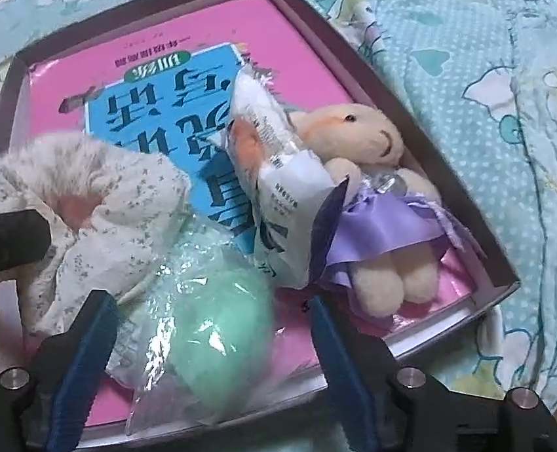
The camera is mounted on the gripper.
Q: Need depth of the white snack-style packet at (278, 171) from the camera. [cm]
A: 13.8 cm
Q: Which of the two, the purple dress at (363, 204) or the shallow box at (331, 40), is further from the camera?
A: The shallow box
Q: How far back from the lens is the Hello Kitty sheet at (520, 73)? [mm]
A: 219 mm
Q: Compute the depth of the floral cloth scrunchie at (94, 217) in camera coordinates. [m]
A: 0.149 m
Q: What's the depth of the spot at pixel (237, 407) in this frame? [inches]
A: 5.0 in
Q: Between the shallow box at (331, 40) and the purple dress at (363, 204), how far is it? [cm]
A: 12.9 cm
